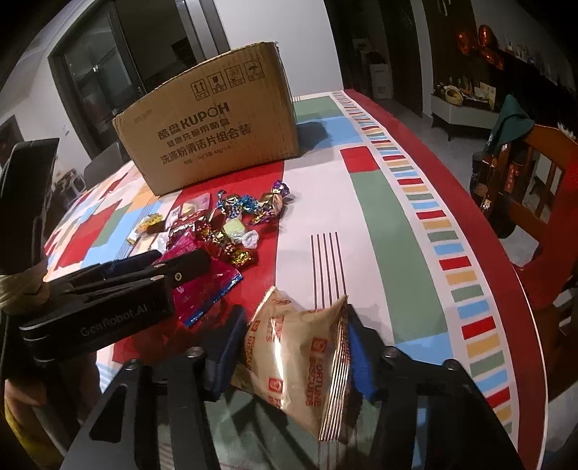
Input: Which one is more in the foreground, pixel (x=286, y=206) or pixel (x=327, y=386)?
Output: pixel (x=327, y=386)
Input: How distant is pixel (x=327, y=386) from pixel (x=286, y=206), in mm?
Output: 157
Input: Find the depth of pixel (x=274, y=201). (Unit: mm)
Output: 187
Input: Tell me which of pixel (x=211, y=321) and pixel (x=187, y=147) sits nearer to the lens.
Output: pixel (x=211, y=321)
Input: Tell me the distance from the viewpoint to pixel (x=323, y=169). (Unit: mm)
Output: 232
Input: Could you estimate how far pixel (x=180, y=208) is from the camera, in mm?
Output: 237
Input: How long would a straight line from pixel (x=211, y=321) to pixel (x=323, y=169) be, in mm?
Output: 188
